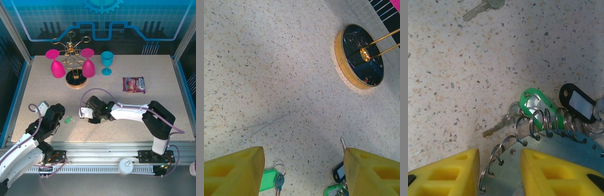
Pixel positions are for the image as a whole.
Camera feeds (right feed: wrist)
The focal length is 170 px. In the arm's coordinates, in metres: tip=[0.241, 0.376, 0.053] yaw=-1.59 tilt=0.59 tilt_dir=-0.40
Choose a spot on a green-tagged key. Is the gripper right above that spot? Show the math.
Green-tagged key: pixel (536, 101)
Spot straight below the gripper: (487, 143)
Error right in the picture ≈ 0.040 m
Error up in the picture ≈ 0.032 m
Picture right, in the arm's axes = (cos(yaw), sin(yaw)) = (cos(-1.59), sin(-1.59)) = (-0.019, -1.000)
Picture up, in the arm's axes = (-sin(yaw), cos(yaw)) = (1.000, -0.019)
Move = error right × picture right + error up × picture up = 0.040 × (-0.019, -1.000) + 0.032 × (1.000, -0.019) = (0.031, -0.041) m
Goal = tip + move = (0.241, 0.376) + (0.031, -0.041) = (0.272, 0.335) m
Distance to move = √(0.031² + (-0.041)²) = 0.051 m
Lined up (within 0.02 m)? 0.051 ≥ 0.02, so no
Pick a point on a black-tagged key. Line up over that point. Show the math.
Black-tagged key: pixel (578, 102)
Spot straight below the gripper: (487, 143)
Error right in the picture ≈ 0.079 m
Error up in the picture ≈ 0.032 m
Picture right, in the arm's axes = (cos(yaw), sin(yaw)) = (cos(-1.59), sin(-1.59)) = (-0.019, -1.000)
Picture up, in the arm's axes = (-sin(yaw), cos(yaw)) = (1.000, -0.019)
Move = error right × picture right + error up × picture up = 0.079 × (-0.019, -1.000) + 0.032 × (1.000, -0.019) = (0.030, -0.080) m
Goal = tip + move = (0.241, 0.376) + (0.030, -0.080) = (0.271, 0.296) m
Distance to move = √(0.030² + (-0.080)²) = 0.085 m
Lined up to begin with (within 0.02 m)? 0.085 ≥ 0.02, so no
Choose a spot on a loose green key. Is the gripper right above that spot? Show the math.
Loose green key: pixel (488, 0)
Spot straight below the gripper: (487, 143)
Error right in the picture ≈ 0.001 m
Error up in the picture ≈ 0.115 m
Picture right, in the arm's axes = (cos(yaw), sin(yaw)) = (cos(-1.59), sin(-1.59)) = (-0.019, -1.000)
Picture up, in the arm's axes = (-sin(yaw), cos(yaw)) = (1.000, -0.019)
Move = error right × picture right + error up × picture up = 0.001 × (-0.019, -1.000) + 0.115 × (1.000, -0.019) = (0.115, -0.003) m
Goal = tip + move = (0.241, 0.376) + (0.115, -0.003) = (0.356, 0.373) m
Distance to move = √(0.115² + (-0.003)²) = 0.115 m
Lined up (within 0.02 m)? 0.115 ≥ 0.02, so no
